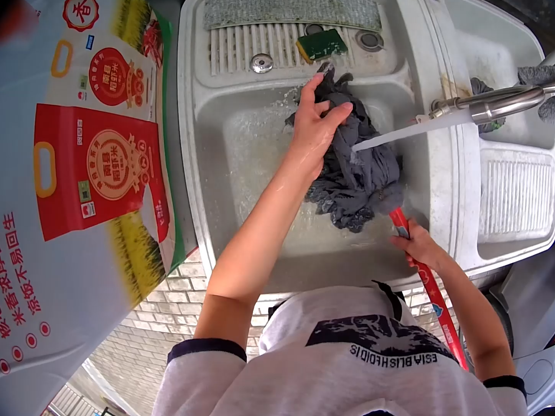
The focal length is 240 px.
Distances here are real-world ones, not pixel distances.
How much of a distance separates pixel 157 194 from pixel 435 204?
1.733 feet

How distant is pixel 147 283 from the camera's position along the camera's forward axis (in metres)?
0.289

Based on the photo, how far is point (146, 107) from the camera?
1.032 feet

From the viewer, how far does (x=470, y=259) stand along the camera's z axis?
0.424m

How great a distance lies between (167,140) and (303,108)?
9.91 inches

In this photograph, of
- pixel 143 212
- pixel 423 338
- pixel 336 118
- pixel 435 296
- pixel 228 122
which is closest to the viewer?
pixel 423 338

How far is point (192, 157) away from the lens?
438 millimetres

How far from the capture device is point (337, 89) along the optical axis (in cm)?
39.9

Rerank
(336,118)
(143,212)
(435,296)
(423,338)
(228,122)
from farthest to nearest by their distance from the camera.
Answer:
(228,122), (435,296), (143,212), (336,118), (423,338)

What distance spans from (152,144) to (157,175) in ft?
0.168

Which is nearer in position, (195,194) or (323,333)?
(323,333)

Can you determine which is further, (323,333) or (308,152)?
(308,152)

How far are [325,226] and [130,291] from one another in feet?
1.646

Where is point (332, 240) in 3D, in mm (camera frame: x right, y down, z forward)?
(149, 89, 630)

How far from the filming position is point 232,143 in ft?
1.910

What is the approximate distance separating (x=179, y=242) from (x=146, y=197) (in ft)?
0.372

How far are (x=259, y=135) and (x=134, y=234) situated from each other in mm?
412

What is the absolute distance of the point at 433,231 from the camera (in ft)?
1.387

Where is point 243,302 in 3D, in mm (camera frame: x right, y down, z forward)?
(-47, 123, 291)

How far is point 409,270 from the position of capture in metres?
0.462

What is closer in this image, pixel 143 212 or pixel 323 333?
pixel 323 333

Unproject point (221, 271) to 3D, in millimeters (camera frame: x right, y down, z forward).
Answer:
(-74, 81, 296)

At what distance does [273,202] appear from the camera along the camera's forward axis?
11.11 inches
